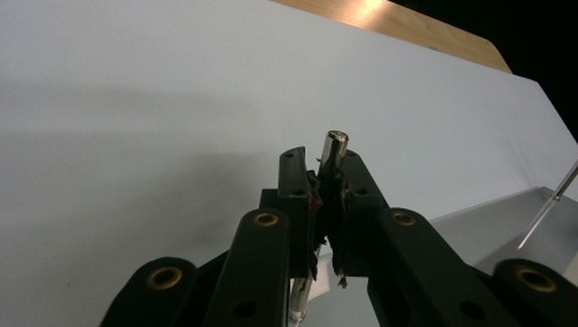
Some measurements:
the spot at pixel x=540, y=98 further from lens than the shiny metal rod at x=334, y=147 yes
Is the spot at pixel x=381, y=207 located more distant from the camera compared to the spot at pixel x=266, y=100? no
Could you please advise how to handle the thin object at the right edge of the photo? Grasp it gently along its shaft and keep its narrow end pointed away from people.
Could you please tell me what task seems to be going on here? Gripping a metal rod
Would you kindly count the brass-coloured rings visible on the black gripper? Four
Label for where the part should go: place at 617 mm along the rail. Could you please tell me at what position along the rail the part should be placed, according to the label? 617 mm
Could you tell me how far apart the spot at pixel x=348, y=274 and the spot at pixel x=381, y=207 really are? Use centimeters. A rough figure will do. The distance is about 2 cm.
